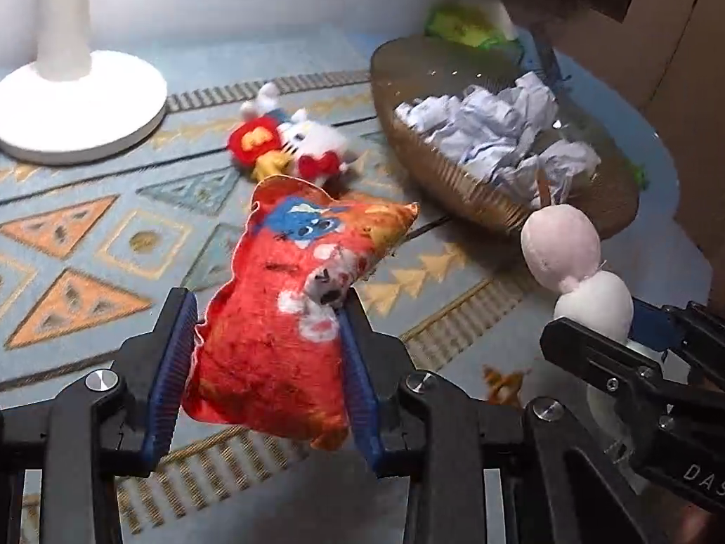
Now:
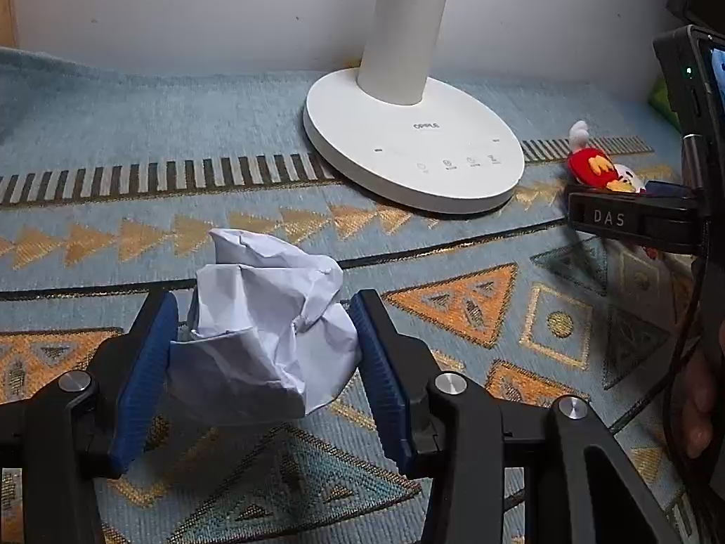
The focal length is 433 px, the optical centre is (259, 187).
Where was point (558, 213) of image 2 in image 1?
[195, 149]
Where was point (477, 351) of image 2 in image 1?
[52, 262]
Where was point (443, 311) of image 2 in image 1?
[36, 234]
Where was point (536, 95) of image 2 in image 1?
[248, 46]
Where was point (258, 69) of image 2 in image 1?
out of view
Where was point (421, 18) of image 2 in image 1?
[60, 12]
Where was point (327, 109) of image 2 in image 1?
[2, 98]
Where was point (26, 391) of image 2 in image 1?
out of view
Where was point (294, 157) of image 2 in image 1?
out of view
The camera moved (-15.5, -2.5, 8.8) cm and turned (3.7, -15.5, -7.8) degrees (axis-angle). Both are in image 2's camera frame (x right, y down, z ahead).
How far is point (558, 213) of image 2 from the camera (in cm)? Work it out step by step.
Same point in image 1: (195, 149)
Lens distortion: too large to triangulate
Estimated depth ≈ 23.6 cm
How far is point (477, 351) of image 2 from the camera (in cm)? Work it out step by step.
Same point in image 1: (52, 262)
Lens distortion: too large to triangulate
Estimated depth ≈ 16.1 cm
